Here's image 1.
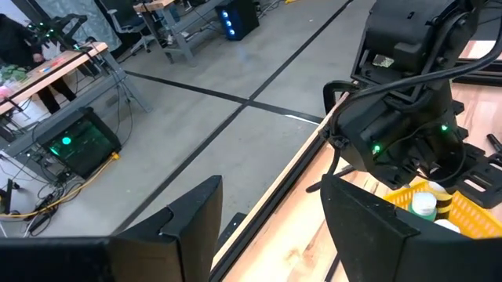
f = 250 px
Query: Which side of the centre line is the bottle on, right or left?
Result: Right
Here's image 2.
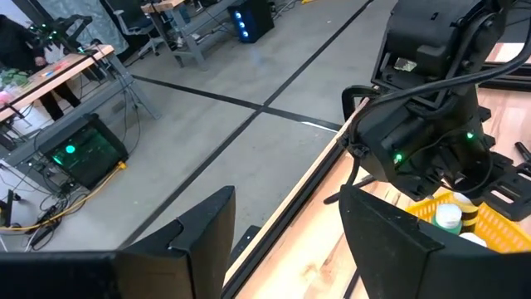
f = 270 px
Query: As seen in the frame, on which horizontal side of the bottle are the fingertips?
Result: Left
